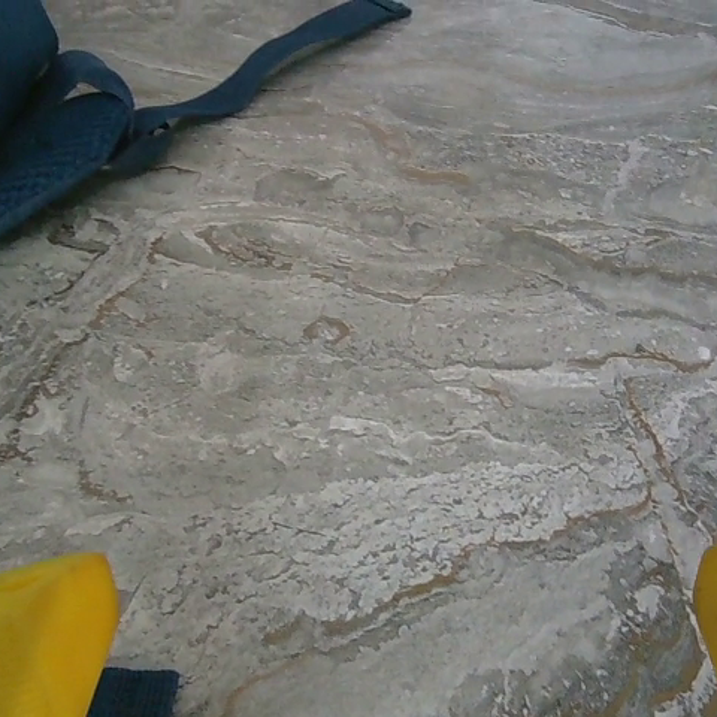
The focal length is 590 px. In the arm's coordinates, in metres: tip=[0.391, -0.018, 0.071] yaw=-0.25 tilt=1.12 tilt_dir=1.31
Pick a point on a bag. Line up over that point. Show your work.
Bag: at (8, 142)
Where the gripper would land: (402, 655)
Offset right in the image ≈ -0.149 m
Offset up in the image ≈ 0.174 m
Image right, in the arm's axes = (cos(yaw), sin(yaw)) = (cos(-0.25), sin(-0.25)) = (0.969, -0.247)
Image up, in the arm's axes = (-sin(yaw), cos(yaw)) = (0.247, 0.969)
Move = offset right × image right + offset up × image up = -0.149 × (0.969, -0.247) + 0.174 × (0.247, 0.969) = (-0.101, 0.205) m
Target = tip + move = (0.391, -0.018) + (-0.101, 0.205) = (0.290, 0.187) m
Length of the move = √((-0.101)² + 0.205²) = 0.229 m
Lined up before moving (within 0.02 m)? 0.229 ≥ 0.02, so no
